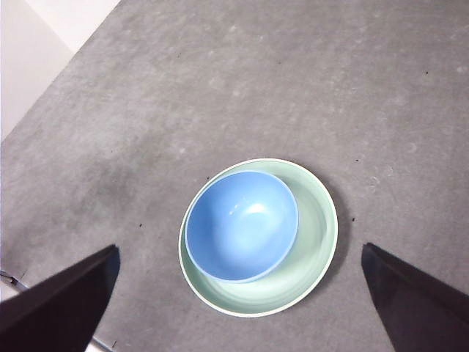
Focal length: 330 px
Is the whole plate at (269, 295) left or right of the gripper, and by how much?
I'd say 3.3 cm right.

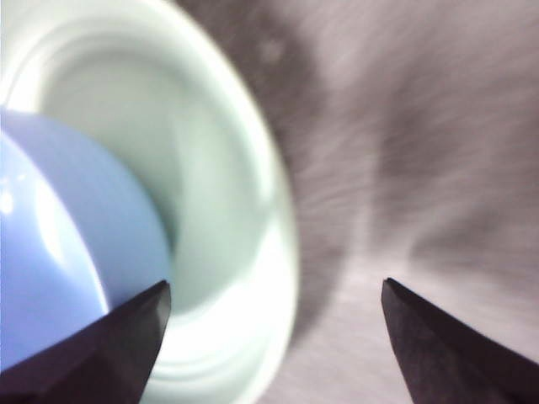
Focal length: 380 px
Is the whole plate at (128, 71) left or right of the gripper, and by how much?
I'd say 6.3 cm left.

